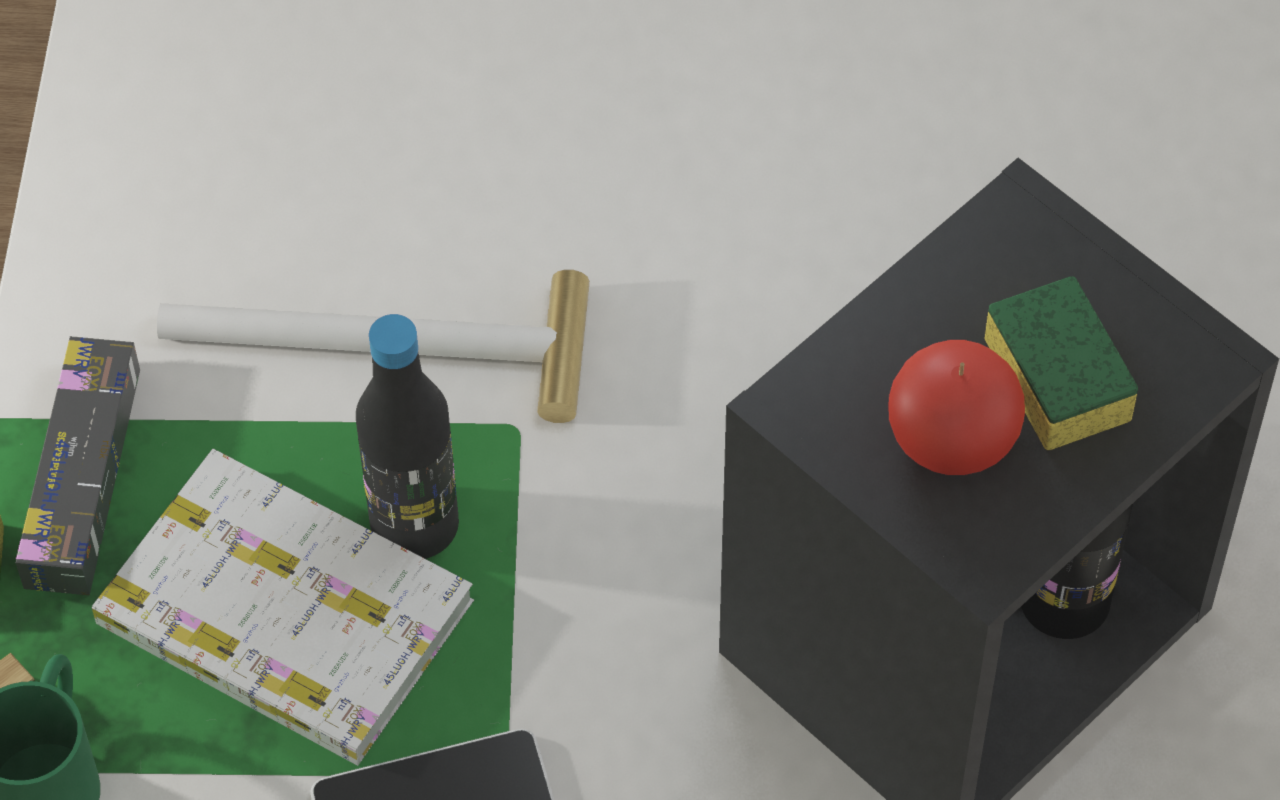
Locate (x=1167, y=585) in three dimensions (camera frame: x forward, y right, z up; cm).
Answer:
(235.7, 35.0, -12.3)

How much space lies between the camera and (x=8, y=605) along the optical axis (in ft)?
7.78

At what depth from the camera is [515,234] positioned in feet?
8.30

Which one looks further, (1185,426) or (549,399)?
(549,399)

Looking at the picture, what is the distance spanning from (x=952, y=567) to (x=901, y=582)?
0.138 ft

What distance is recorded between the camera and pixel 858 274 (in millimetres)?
2510

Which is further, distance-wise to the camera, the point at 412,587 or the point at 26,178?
the point at 26,178

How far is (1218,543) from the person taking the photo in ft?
7.45

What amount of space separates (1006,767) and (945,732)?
0.488ft

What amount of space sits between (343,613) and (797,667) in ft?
1.01

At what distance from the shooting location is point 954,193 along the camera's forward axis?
2.55 m

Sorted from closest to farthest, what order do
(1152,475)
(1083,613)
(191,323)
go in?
(1152,475) < (1083,613) < (191,323)

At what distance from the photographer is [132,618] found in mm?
2339

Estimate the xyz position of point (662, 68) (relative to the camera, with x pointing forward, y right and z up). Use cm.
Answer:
(260.9, 1.6, 24.3)

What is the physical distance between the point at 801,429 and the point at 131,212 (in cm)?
66.6

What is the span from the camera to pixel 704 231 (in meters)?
2.53

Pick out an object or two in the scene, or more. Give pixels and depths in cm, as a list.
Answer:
- mug [45,740]: 230.7 cm
- box [78,466]: 238.5 cm

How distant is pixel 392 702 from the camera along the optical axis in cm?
231.8
